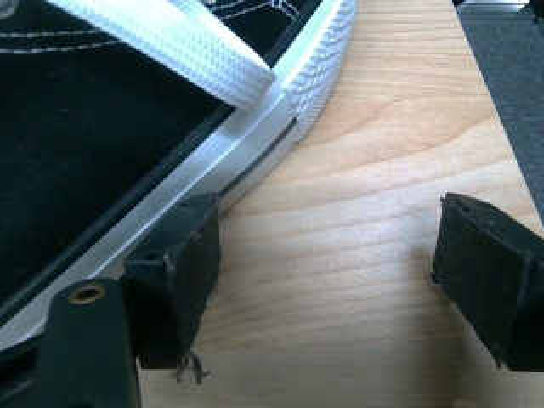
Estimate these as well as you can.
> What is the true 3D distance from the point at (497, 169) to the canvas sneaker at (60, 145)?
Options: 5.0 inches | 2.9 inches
5.0 inches
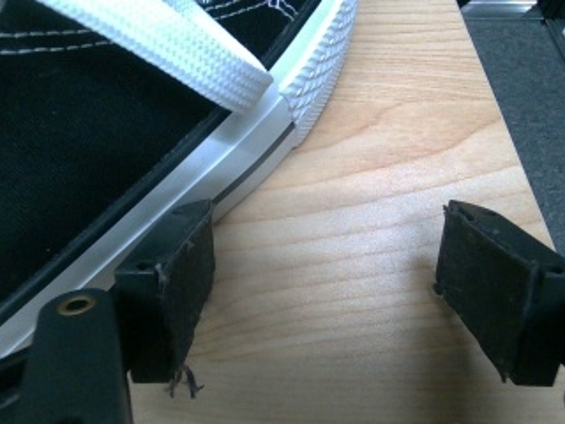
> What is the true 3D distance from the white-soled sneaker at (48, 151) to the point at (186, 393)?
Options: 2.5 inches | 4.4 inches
2.5 inches
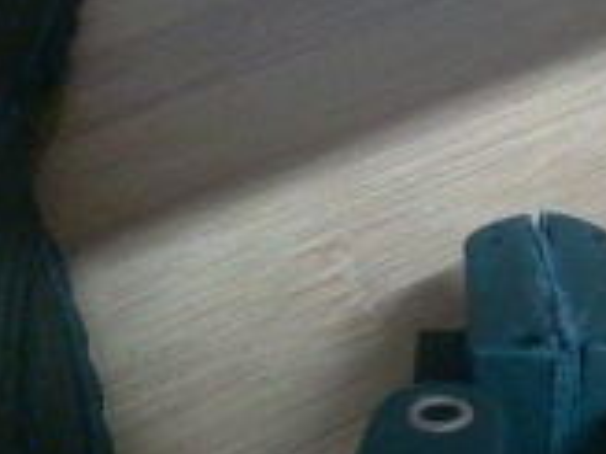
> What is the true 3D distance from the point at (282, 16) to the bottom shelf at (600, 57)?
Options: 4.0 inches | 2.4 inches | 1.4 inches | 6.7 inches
2.4 inches
